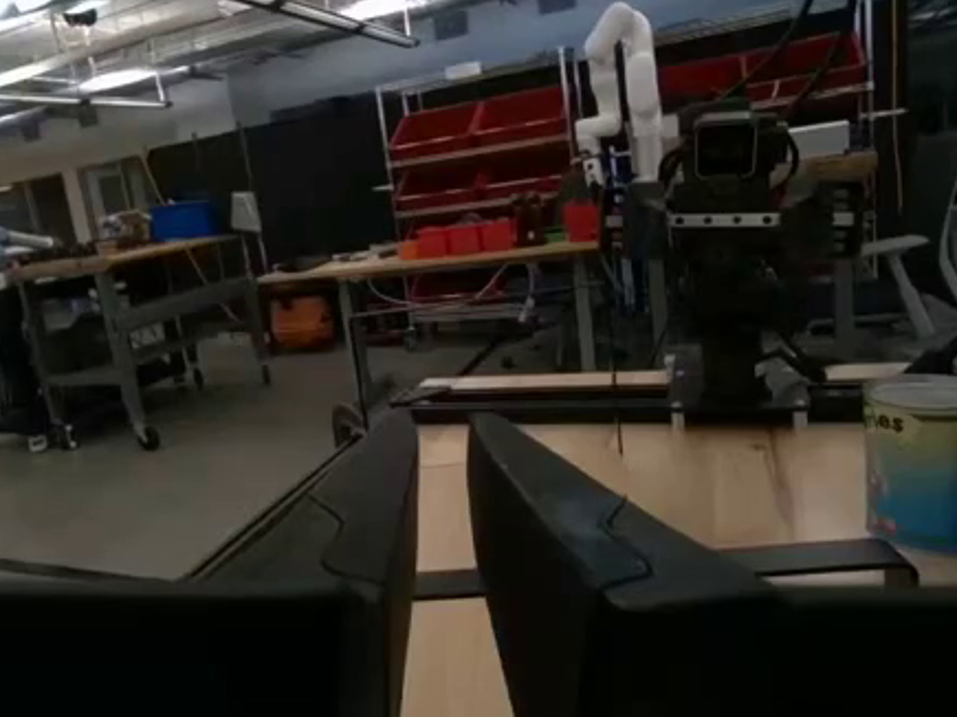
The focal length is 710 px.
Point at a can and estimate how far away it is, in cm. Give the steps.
Pixel: (925, 410)
Edges: (926, 548), (929, 377)
Size in the image = √((929 − 926)² + (548 − 377)²) = 171 px
Physical size ≈ 10.9 cm
Distance = focal length × physical size / size in the image = 710 × 10.9 / 171 = 45.3 cm
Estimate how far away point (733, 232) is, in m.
0.541
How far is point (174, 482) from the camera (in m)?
3.020
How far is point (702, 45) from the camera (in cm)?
343.7
